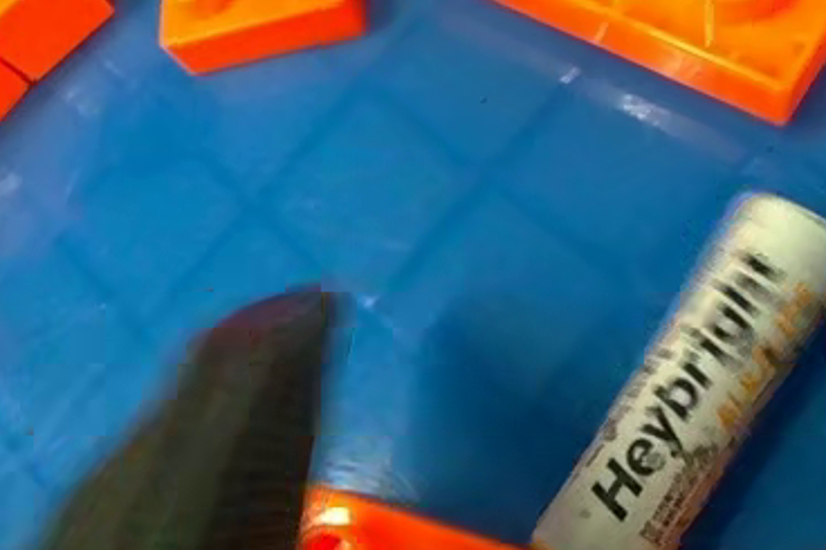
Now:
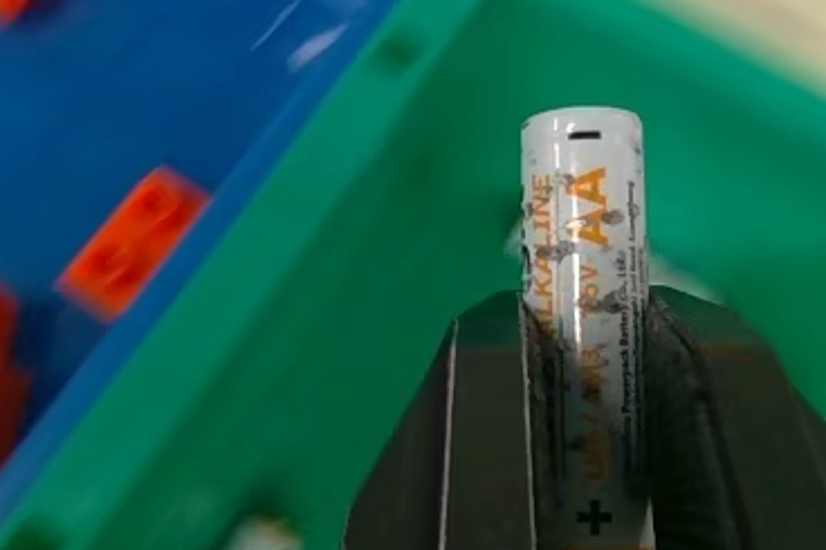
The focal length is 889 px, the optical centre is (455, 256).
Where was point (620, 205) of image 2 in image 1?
moved
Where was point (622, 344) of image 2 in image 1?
moved
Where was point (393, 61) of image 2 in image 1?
out of view
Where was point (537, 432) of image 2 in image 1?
on the gripper
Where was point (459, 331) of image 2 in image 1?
on the gripper
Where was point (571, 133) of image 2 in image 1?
moved
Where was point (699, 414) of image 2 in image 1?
on the gripper
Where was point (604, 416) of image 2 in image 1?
moved
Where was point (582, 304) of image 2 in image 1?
moved
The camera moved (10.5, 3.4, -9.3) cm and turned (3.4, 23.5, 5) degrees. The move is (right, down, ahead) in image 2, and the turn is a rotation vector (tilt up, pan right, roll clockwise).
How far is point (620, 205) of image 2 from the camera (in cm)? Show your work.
Same point in image 1: it moved, so can't triangulate
Depth by eye ~ 9.3 cm
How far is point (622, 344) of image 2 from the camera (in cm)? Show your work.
Same point in image 1: it moved, so can't triangulate
Depth by eye ~ 8.9 cm
